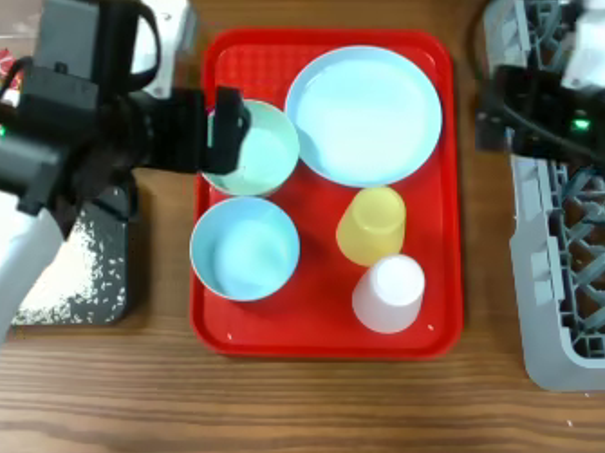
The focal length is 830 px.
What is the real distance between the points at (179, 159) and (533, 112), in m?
0.274
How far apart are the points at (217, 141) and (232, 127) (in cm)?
1.7
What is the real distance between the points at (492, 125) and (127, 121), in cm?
28.9
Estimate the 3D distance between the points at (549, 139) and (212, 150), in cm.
26.4
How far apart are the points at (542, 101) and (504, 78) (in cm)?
3.5
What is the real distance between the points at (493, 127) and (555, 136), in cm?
4.7
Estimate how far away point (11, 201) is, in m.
0.453
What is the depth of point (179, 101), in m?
0.618
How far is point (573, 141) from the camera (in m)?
0.620
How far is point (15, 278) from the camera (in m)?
0.456
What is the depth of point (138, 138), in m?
0.580
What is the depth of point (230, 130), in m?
0.631
